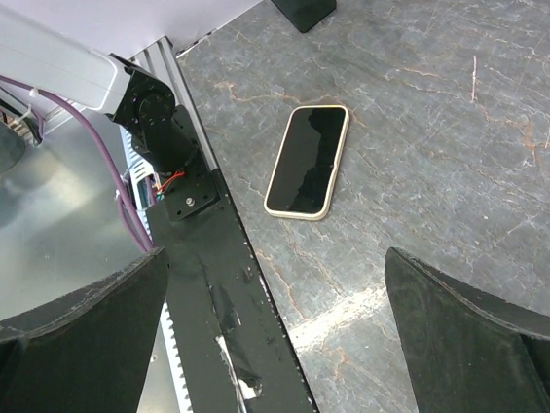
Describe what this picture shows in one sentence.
A smartphone in a pale case lies on a grey marble-patterned surface between two dark gripper fingers, with a black-jointed white device and a purple cable at the left.
distance camera pixel (40, 393)
Give it in centimeters.
7.1 centimetres
Pixel (81, 88) — depth? Give it in centimeters.
37.7 centimetres
Along the viewing direction, how far away is the phone at pixel (308, 160)? Give it in centimeters.
44.3 centimetres
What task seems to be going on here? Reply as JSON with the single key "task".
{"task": "reaching toward a phone on a table, possibly to pick it up"}
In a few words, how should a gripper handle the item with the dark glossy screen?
Gently, by its edges.
